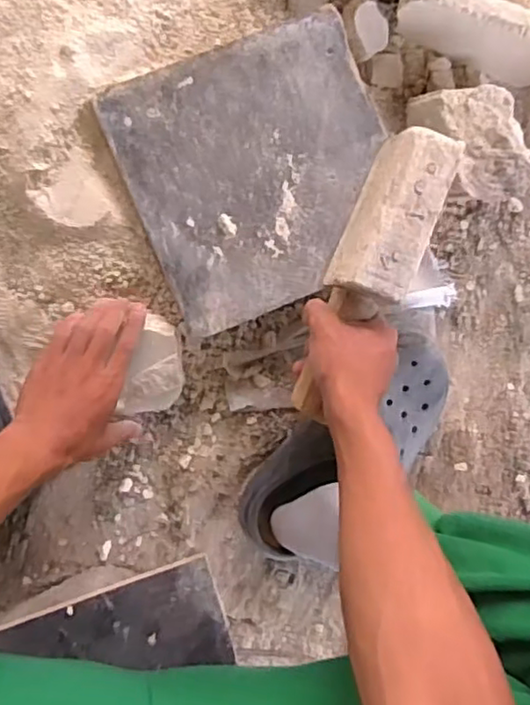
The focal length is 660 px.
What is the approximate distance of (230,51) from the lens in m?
0.60

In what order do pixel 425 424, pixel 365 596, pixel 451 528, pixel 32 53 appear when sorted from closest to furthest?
pixel 365 596 → pixel 451 528 → pixel 32 53 → pixel 425 424

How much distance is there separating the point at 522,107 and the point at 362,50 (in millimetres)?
199

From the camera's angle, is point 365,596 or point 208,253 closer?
point 365,596

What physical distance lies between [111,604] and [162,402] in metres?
0.19

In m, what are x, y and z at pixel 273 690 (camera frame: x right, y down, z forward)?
(0.006, 0.233, 0.451)

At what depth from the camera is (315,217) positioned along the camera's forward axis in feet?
2.04

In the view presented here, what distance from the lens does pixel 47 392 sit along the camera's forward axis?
1.831 ft

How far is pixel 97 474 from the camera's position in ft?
2.20

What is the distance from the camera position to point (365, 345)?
52.8 centimetres

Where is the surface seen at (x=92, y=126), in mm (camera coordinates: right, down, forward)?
(-157, -206, 593)

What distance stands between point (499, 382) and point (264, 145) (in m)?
0.36

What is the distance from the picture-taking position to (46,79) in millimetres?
569

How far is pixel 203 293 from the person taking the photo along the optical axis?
23.89 inches

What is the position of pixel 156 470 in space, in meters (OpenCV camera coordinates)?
(-0.114, 0.123, 0.680)

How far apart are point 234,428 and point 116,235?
0.23m

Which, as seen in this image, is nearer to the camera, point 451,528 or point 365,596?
point 365,596

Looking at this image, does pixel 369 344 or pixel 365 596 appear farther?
pixel 369 344

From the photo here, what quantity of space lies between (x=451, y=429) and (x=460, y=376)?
0.195 ft

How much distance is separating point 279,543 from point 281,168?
1.181 ft

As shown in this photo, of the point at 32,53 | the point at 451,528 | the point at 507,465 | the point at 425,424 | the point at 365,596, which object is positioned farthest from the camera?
the point at 507,465

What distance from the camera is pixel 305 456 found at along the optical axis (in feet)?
2.10

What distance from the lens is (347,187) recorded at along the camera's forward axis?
2.052 feet
